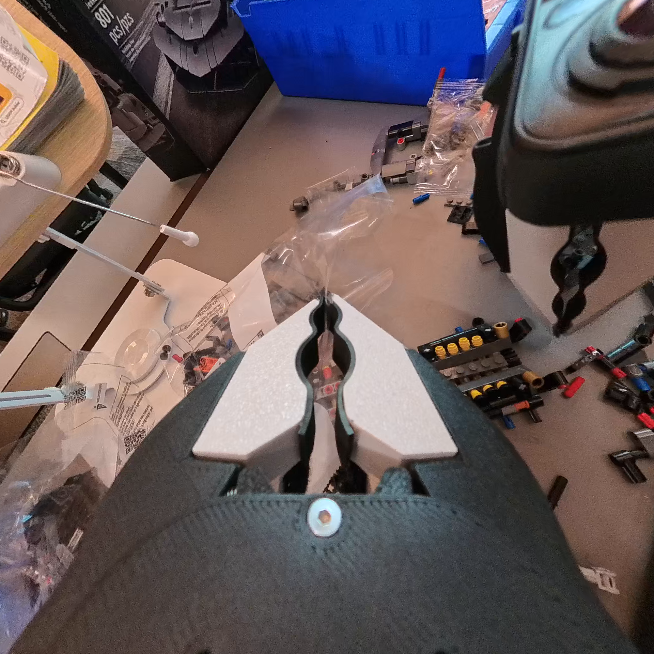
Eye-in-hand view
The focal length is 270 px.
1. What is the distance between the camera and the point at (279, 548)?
4.5 centimeters.
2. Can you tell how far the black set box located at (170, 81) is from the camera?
32.0 centimeters.
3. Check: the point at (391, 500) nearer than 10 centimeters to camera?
Yes.
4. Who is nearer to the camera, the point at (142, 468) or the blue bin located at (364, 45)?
The point at (142, 468).
